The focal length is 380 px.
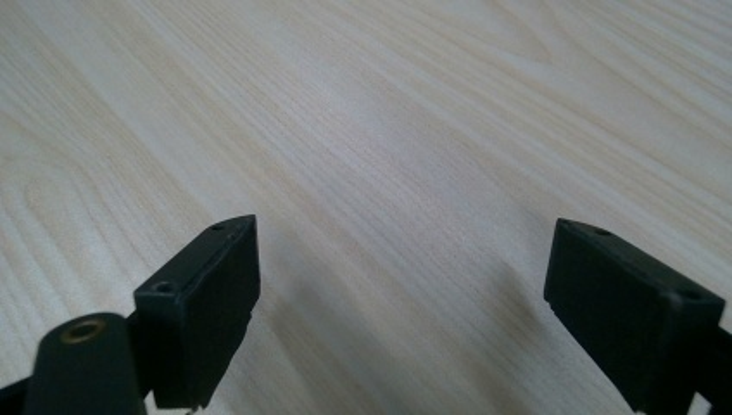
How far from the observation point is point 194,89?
13.9 cm

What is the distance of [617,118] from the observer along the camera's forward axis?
13.7cm

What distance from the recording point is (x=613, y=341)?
0.072 metres

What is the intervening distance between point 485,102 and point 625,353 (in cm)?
9.6

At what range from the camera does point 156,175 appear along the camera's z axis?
0.415 feet

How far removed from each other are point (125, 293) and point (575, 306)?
0.123 meters

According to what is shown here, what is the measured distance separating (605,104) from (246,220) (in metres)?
0.135

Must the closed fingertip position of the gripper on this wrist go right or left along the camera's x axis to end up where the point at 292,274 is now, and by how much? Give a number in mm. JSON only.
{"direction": "left", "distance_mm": 31}

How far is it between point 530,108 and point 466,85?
0.025m

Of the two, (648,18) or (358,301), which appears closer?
(358,301)

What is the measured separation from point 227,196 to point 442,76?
90 millimetres

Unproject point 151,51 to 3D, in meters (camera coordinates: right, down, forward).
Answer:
(-0.083, -0.060, 0.144)

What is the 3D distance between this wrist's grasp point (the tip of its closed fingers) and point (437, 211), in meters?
0.019

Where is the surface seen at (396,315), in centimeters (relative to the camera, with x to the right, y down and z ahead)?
(0.9, 3.2, 11.2)

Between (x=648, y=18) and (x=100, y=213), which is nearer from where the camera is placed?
(x=100, y=213)

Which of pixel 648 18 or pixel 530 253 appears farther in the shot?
pixel 648 18

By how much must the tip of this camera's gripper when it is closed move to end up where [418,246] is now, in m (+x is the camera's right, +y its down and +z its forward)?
(0.008, 0.006, 0.007)

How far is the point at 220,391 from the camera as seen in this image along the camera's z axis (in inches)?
4.10

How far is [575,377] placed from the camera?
0.350ft

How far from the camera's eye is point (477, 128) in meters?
0.135

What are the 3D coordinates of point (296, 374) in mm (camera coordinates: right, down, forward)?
(-20, 47, 106)

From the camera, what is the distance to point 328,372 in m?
0.106

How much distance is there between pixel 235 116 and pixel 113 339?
0.312ft

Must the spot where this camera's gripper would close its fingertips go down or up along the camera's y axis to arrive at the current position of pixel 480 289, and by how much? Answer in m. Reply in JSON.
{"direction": "down", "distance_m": 0.019}

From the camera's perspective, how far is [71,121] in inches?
5.24
